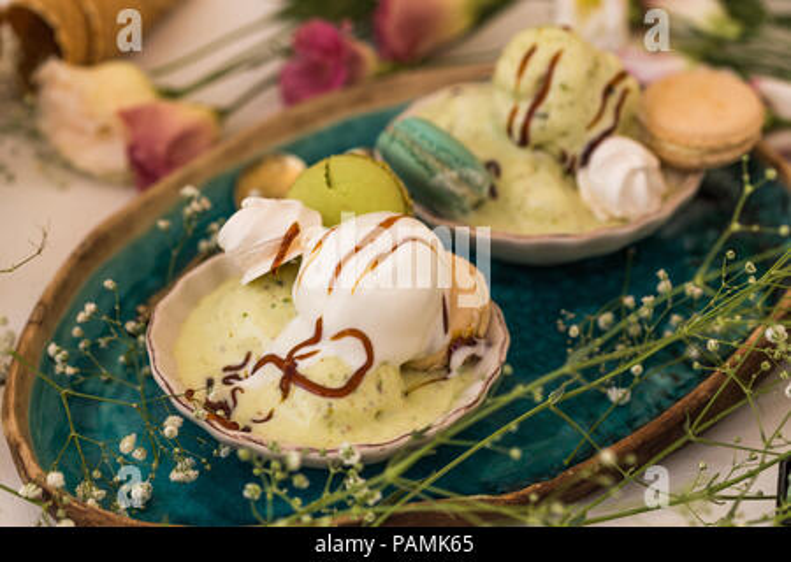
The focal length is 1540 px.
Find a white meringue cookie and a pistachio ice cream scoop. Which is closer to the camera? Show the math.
White meringue cookie: at (268, 234), depth ~ 52.9 cm
Pistachio ice cream scoop: at (561, 93), depth ~ 58.8 cm
Comparison: 52.9 < 58.8
Answer: white meringue cookie
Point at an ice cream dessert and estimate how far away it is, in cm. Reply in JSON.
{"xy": [333, 329], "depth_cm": 50.7}
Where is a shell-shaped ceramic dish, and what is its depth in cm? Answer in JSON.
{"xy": [238, 438], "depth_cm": 49.8}
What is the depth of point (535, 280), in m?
0.594
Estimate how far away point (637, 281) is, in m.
0.596
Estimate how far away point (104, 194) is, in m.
0.656
